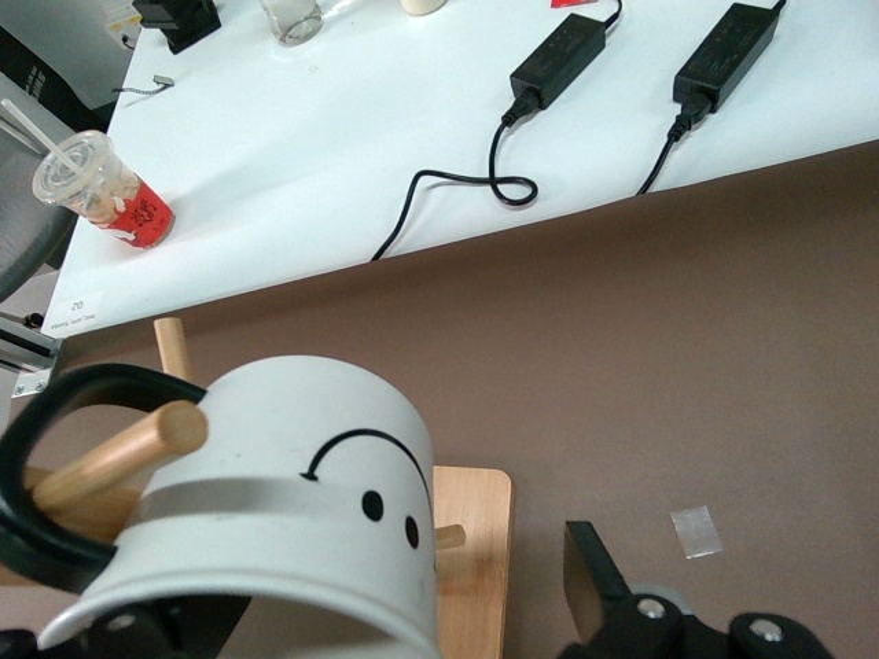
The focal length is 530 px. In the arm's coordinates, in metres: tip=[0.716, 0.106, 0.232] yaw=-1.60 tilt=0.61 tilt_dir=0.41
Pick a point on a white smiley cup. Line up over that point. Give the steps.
White smiley cup: pixel (300, 508)
Going straight down, the gripper lands at: (410, 536)
Offset right in the picture ≈ -0.007 m
Offset up in the picture ≈ 0.002 m
Picture right, in the arm's axes = (cos(yaw), sin(yaw)) = (cos(-1.60), sin(-1.60)) = (-0.029, -1.000)
Picture up, in the arm's axes = (-sin(yaw), cos(yaw)) = (1.000, -0.029)
Move = offset right × picture right + offset up × picture up = -0.007 × (-0.029, -1.000) + 0.002 × (1.000, -0.029) = (0.002, 0.007) m
Goal = tip + move = (0.716, 0.106) + (0.002, 0.007) = (0.718, 0.113) m
Length of the move = √(0.002² + 0.007²) = 0.007 m
Lined up before the move (within 0.02 m)? 0.007 < 0.02, so yes
